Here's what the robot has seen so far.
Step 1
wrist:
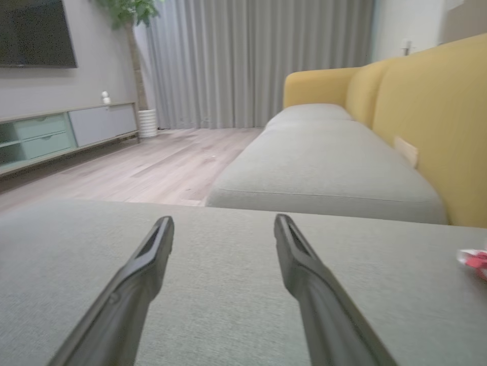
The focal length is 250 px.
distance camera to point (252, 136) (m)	3.1
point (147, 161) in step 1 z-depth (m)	2.3
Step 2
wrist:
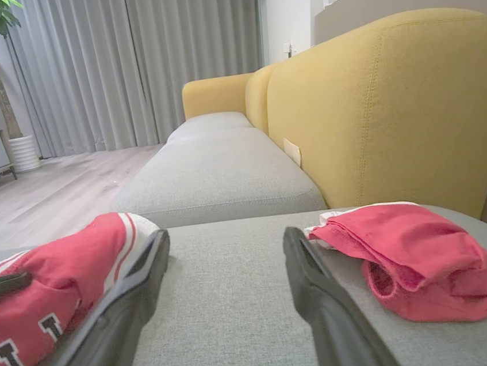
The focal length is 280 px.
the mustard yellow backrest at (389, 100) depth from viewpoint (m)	0.5
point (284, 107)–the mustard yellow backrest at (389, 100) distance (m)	0.7
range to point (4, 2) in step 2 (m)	2.7
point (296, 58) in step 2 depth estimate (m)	1.1
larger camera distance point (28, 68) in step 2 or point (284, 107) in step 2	point (28, 68) in step 2
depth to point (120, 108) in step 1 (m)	2.8
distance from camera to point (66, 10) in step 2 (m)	3.3
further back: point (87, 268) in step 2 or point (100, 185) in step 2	point (100, 185) in step 2
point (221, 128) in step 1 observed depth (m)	3.9
